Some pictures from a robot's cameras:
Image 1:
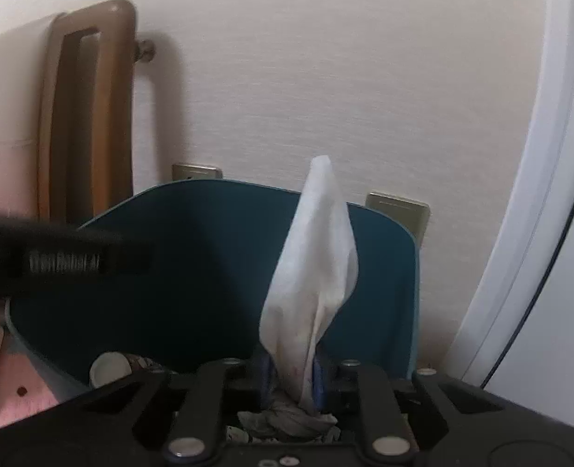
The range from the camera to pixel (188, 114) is 46.8 cm.
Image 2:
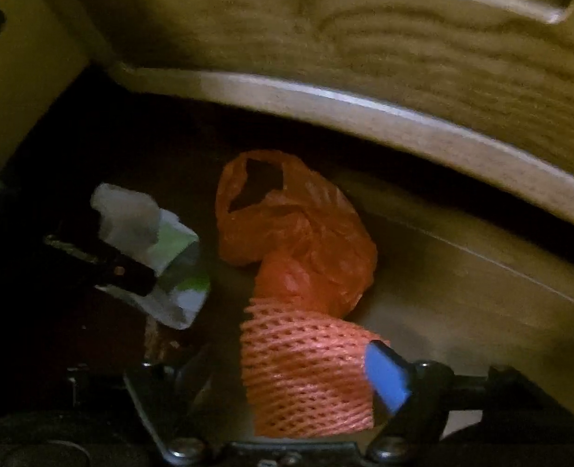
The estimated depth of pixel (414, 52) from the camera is 13.1 cm.
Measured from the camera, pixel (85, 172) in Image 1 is 49.3 cm away.
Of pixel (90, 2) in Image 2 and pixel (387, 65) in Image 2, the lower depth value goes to pixel (387, 65) in Image 2.
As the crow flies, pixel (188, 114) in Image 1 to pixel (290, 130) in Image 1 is 15.4 cm.
